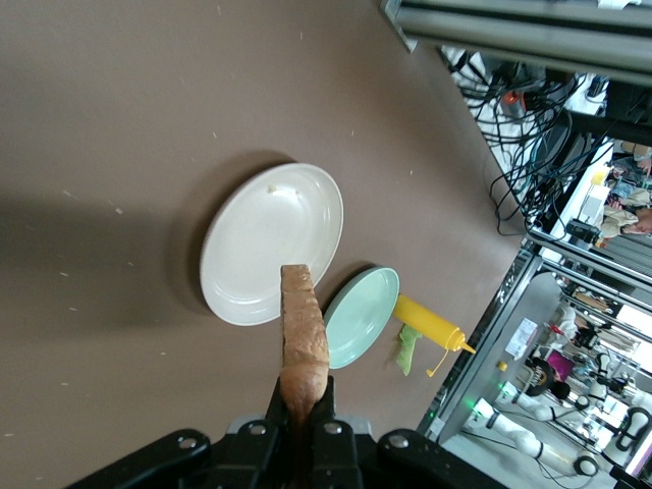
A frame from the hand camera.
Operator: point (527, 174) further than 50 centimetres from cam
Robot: Yep
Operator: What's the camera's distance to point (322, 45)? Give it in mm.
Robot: Roughly 386 millimetres
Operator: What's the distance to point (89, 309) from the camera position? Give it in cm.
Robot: Roughly 33.5 centimetres
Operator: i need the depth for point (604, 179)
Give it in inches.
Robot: Roughly 80.1 inches
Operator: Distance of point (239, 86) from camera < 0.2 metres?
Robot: Nope
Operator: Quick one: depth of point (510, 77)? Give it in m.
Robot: Roughly 0.639 metres
